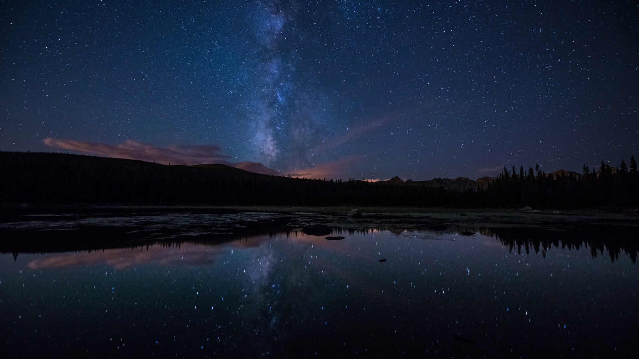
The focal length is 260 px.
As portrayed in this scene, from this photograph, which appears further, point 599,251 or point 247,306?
point 599,251

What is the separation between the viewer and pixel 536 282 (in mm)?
10742

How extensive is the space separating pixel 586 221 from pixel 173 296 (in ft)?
191

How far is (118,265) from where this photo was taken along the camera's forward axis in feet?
40.5

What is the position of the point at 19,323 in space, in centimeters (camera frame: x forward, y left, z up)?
(675, 789, -379)

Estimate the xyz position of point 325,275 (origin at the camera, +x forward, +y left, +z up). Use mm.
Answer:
(11414, -275, -4270)

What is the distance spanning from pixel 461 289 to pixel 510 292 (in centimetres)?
170

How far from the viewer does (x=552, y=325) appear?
274 inches

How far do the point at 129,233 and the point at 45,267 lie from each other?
11.2 m

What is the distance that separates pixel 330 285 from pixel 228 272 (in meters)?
4.78

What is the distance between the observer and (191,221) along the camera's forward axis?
36000 millimetres

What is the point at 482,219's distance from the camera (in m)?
47.4

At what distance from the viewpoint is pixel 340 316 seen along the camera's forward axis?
7363mm

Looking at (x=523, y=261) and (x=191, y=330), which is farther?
(x=523, y=261)

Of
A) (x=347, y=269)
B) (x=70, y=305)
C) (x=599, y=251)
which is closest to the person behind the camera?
(x=70, y=305)

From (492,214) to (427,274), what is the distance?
65.4 m

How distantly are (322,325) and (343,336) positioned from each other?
758 mm

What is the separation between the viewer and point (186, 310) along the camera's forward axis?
7.66 metres

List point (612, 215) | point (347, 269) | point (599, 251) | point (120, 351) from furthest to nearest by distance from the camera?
1. point (612, 215)
2. point (599, 251)
3. point (347, 269)
4. point (120, 351)

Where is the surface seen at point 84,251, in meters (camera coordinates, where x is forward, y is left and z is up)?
(15.27, 13.98, -4.29)

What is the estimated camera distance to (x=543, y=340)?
618 cm

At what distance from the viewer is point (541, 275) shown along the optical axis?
11.6 metres

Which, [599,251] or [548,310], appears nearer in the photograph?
[548,310]
